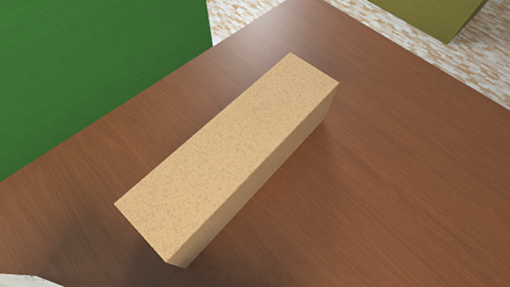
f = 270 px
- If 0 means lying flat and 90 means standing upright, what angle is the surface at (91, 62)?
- 90°
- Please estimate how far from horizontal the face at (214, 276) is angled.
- 0°
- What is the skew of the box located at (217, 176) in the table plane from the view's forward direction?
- 40°
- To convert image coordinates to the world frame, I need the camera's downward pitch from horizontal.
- 62°
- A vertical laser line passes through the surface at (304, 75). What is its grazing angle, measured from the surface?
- 90°
